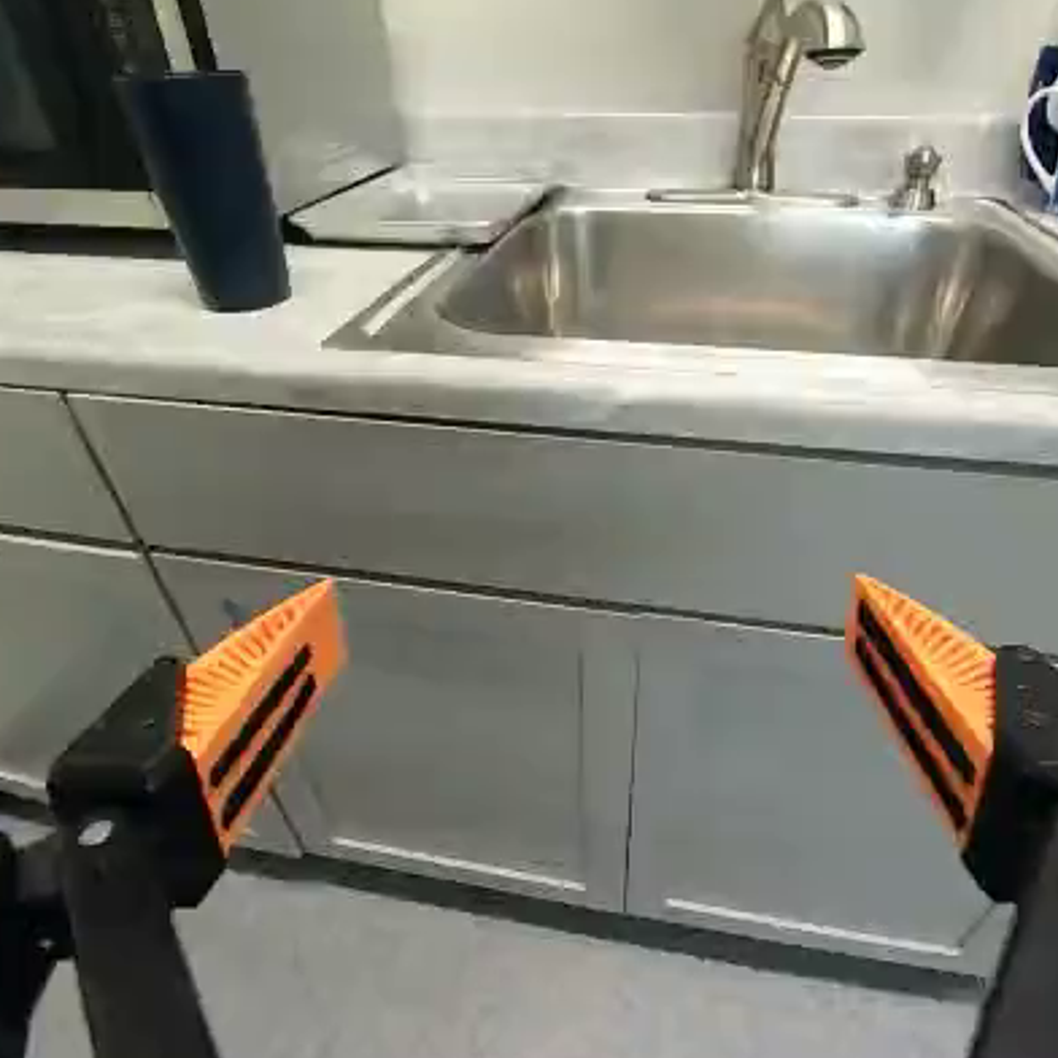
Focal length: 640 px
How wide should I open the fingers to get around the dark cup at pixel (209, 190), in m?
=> My estimate is 0.081 m.
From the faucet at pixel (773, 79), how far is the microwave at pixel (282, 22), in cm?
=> roughly 50.4 cm
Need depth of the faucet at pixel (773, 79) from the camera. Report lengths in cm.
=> 69.1 cm from the camera.
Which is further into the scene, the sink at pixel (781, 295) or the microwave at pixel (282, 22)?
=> The sink is more distant.
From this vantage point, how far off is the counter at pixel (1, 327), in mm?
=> Depth: 499 mm.
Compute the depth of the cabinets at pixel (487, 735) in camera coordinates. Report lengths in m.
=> The depth is 0.651 m.
